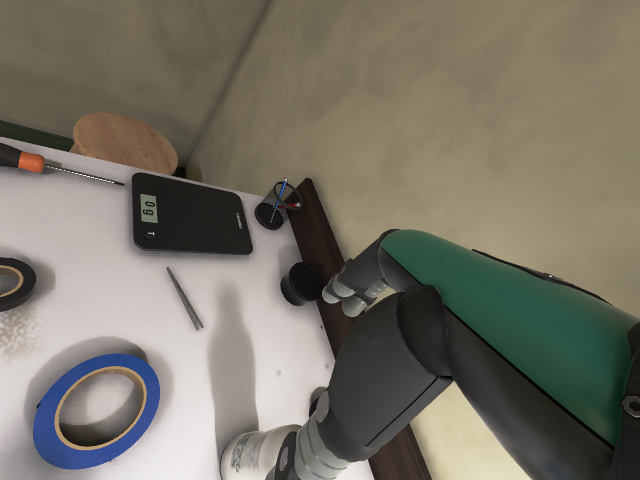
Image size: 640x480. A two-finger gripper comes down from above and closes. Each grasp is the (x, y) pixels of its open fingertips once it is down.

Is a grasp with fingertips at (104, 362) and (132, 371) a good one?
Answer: No

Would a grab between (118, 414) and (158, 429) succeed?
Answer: Yes

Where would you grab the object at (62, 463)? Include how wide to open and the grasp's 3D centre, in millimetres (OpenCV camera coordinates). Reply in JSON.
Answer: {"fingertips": [[58, 369], [86, 393]], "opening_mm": 42, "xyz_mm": [-290, 166, 310]}

